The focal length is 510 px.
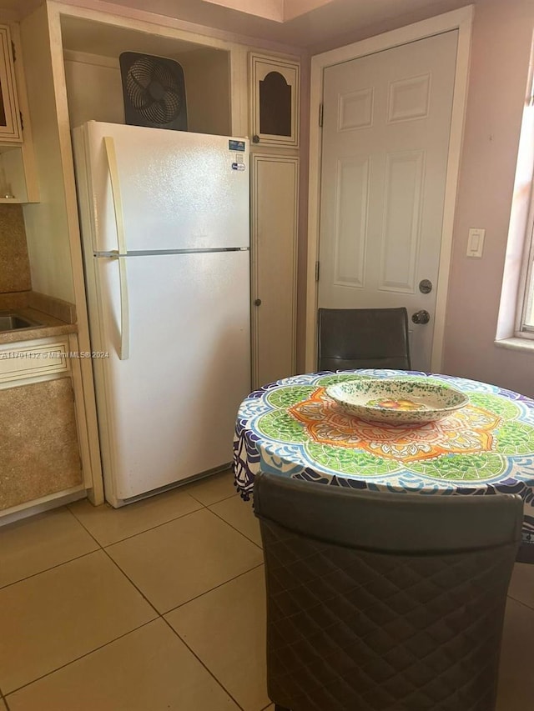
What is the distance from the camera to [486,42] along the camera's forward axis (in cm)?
210

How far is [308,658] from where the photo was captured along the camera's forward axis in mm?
1036

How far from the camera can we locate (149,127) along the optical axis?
2293 millimetres

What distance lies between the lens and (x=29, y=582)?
2.02 metres

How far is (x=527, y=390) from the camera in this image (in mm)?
2213

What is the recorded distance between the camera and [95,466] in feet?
8.21

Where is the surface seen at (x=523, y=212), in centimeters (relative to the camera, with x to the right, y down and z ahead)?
(110, -61, 219)

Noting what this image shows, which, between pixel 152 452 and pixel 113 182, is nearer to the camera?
pixel 113 182

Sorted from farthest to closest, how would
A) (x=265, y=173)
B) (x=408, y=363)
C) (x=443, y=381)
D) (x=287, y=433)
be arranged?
(x=265, y=173) → (x=408, y=363) → (x=443, y=381) → (x=287, y=433)

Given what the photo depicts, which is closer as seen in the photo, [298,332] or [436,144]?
[436,144]

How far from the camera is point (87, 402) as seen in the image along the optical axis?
2424 mm

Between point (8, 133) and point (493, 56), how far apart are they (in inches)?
83.7

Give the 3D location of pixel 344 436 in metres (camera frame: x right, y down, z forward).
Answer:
(0.22, 0.23, 1.47)

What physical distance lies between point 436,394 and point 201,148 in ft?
5.02

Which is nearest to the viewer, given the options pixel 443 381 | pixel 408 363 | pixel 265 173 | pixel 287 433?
pixel 287 433

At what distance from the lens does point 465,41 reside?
7.04ft

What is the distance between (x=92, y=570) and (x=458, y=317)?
6.42ft

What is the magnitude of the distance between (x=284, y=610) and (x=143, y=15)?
7.93 feet

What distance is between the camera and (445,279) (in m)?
2.41

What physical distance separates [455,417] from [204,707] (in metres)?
1.15

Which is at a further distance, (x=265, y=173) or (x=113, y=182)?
(x=265, y=173)

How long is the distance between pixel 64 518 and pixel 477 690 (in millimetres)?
1997

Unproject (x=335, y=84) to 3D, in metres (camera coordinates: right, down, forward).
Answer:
(0.37, -1.44, 2.71)
